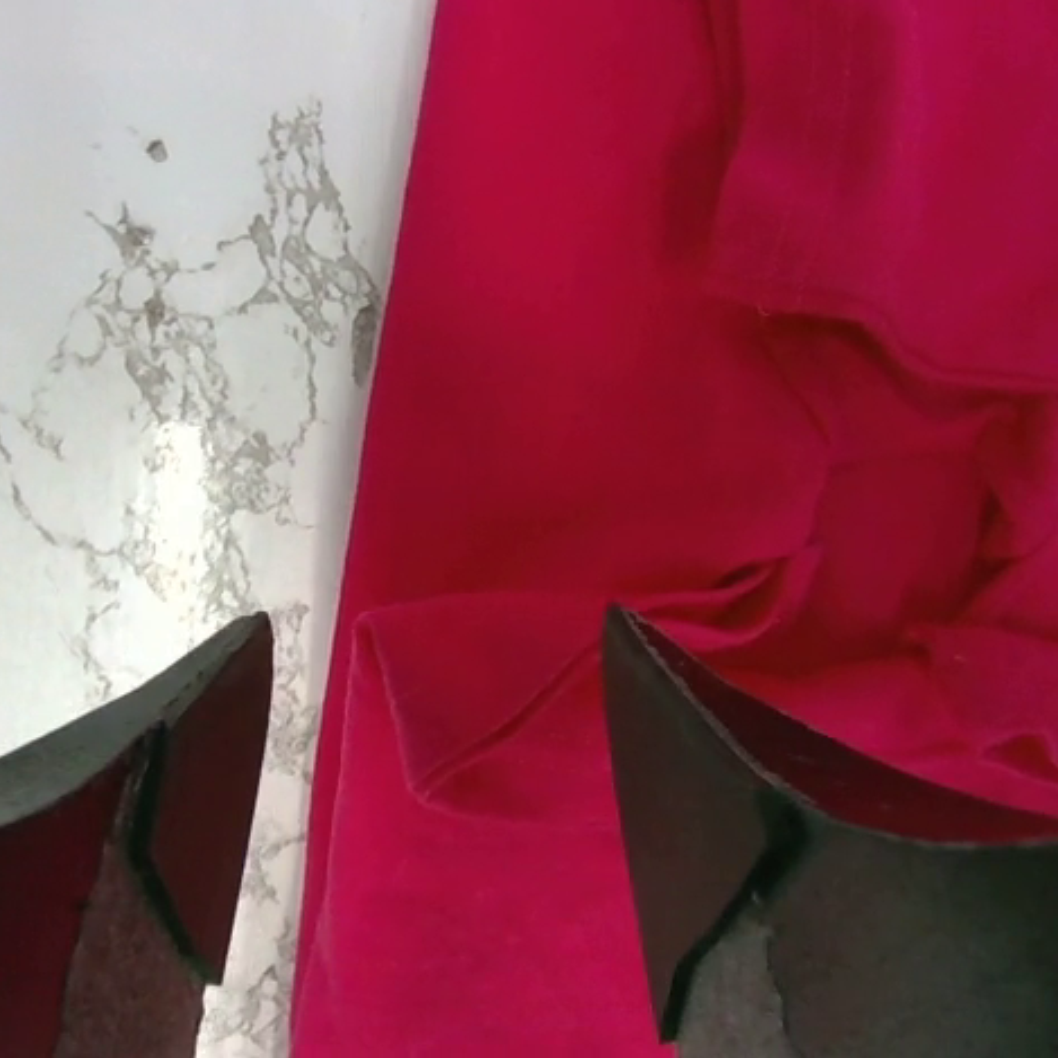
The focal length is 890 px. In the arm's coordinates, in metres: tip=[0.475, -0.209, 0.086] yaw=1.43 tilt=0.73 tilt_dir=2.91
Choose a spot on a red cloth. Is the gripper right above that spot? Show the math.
Red cloth: pixel (770, 357)
Spot straight below the gripper: (425, 598)
Offset right in the picture ≈ 0.081 m
Offset up in the picture ≈ 0.048 m
Picture right, in the arm's axes = (cos(yaw), sin(yaw)) = (cos(1.43), sin(1.43)) = (0.140, 0.990)
Picture up, in the arm's axes = (-sin(yaw), cos(yaw)) = (-0.990, 0.140)
Move = offset right × picture right + offset up × picture up = 0.081 × (0.140, 0.990) + 0.048 × (-0.990, 0.140) = (-0.036, 0.087) m
Goal = tip + move = (0.475, -0.209) + (-0.036, 0.087) = (0.439, -0.122) m
Distance to move = √((-0.036)² + 0.087²) = 0.094 m
Lined up (within 0.02 m)? 0.094 ≥ 0.02, so no
